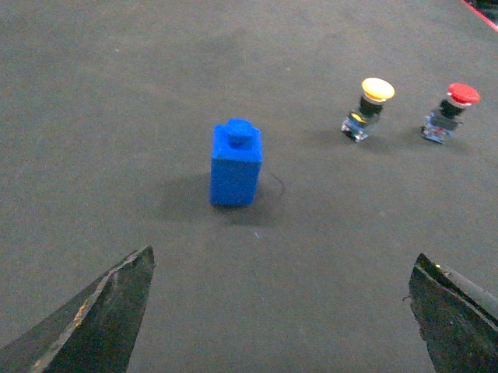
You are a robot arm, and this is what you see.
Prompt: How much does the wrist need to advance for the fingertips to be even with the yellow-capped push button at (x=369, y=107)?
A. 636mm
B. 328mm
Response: B. 328mm

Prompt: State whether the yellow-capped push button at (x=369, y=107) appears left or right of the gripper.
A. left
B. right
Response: B. right

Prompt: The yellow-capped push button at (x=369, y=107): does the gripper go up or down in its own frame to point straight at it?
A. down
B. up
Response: A. down

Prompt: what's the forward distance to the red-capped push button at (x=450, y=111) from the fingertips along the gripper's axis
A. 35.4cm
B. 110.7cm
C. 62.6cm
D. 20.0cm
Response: A. 35.4cm

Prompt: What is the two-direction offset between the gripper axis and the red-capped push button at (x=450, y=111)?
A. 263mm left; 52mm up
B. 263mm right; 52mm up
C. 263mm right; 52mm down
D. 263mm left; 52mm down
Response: C. 263mm right; 52mm down

